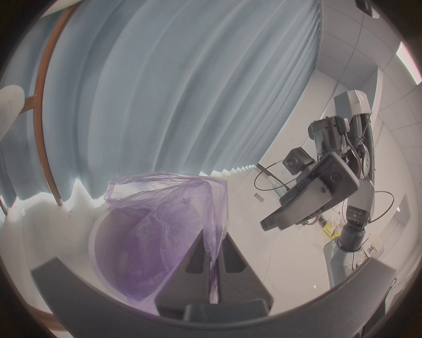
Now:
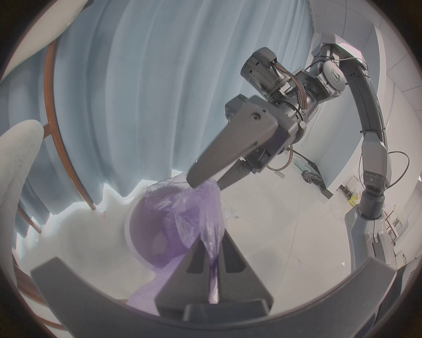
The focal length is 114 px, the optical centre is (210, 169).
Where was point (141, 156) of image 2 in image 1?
[121, 158]
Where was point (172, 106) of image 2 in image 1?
[167, 112]
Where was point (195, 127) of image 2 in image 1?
[184, 139]
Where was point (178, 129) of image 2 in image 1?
[167, 137]
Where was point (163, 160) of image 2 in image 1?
[144, 167]
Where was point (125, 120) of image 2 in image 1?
[113, 114]
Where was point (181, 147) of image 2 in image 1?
[166, 156]
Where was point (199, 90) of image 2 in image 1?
[197, 102]
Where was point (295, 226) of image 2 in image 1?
[271, 252]
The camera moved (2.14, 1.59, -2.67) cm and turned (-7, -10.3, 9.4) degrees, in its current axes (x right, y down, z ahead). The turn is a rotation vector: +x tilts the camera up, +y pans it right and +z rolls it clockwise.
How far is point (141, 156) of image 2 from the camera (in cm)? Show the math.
In image 1: (121, 158)
Lens distortion: too large to triangulate
Depth ≈ 47.5 cm
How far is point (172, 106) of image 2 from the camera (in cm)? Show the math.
In image 1: (167, 112)
Lens distortion: too large to triangulate
Depth ≈ 35.9 cm
